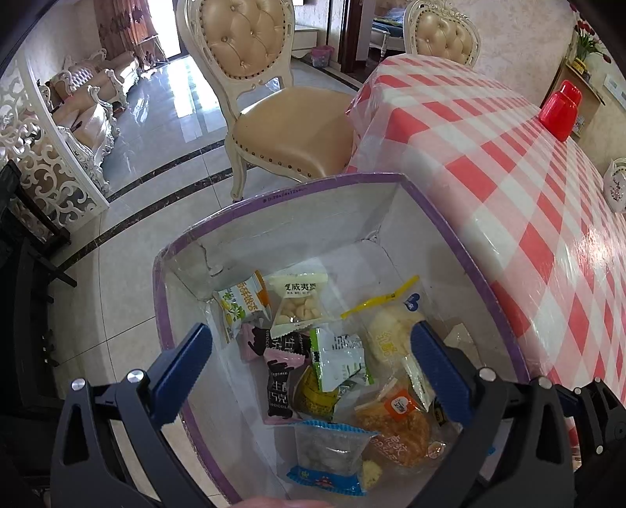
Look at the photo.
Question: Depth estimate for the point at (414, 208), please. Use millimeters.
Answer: 234mm.

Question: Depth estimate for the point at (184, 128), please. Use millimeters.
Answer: 1610mm.

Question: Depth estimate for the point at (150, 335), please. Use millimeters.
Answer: 841mm.

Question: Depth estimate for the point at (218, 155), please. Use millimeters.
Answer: 1392mm.

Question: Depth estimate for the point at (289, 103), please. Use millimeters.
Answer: 791mm.

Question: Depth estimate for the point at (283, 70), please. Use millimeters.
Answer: 832mm.

